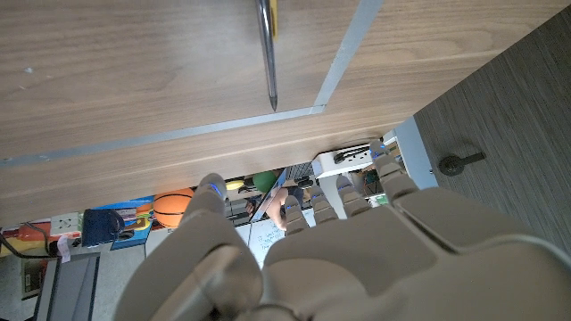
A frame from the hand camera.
the pen at pixel <266, 49> range from camera:
0.141 meters
the spot at pixel <98, 154> z distance from camera:
0.234 meters
the spot at pixel <396, 112> observed depth:
0.338 meters
the spot at pixel <230, 102> depth from viewpoint:
0.199 meters
camera depth of the spot at pixel <142, 98>:
0.166 meters
